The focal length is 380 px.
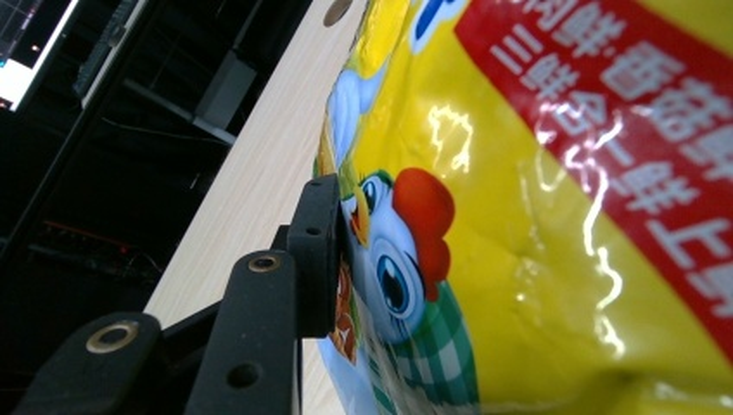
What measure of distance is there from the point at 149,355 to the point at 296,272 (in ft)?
0.10

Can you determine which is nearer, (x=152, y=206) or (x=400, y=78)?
(x=400, y=78)

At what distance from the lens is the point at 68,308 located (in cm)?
135.6

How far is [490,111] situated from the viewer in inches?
2.23

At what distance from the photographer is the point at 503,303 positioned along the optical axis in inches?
2.18

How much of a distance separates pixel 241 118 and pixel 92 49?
0.55 metres

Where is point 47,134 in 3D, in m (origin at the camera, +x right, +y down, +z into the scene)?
(-1.123, -0.261, 1.312)

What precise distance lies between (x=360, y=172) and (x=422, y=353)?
4.0cm

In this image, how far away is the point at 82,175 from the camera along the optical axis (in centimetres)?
148.0

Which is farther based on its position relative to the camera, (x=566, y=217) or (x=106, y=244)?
(x=106, y=244)

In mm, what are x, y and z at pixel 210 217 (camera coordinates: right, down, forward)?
(-190, 11, 455)

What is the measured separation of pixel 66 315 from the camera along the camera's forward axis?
1.35 m

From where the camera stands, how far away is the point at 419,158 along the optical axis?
2.64 inches

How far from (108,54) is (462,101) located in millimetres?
1444

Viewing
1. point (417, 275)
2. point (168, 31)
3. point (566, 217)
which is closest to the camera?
point (566, 217)

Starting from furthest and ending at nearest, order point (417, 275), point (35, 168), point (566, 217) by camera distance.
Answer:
point (35, 168)
point (417, 275)
point (566, 217)

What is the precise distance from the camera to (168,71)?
172.9cm

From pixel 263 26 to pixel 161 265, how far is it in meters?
1.22

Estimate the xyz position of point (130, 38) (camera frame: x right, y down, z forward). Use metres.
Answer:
(-0.685, -0.492, 1.081)

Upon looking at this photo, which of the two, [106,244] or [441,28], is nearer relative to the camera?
[441,28]

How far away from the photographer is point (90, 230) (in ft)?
5.31

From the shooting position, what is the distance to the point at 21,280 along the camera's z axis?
1.29 m

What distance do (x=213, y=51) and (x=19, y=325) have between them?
1312 mm
